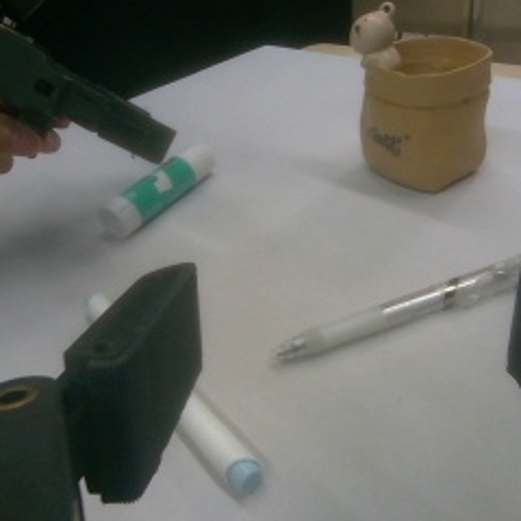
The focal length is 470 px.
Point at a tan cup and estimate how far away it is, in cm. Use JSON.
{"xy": [426, 96], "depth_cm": 26.8}
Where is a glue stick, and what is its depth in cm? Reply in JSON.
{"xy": [168, 183], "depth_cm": 33.3}
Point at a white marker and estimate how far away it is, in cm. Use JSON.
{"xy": [218, 448], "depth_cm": 17.7}
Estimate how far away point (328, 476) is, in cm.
17.0
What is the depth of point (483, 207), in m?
0.290
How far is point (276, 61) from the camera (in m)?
0.594
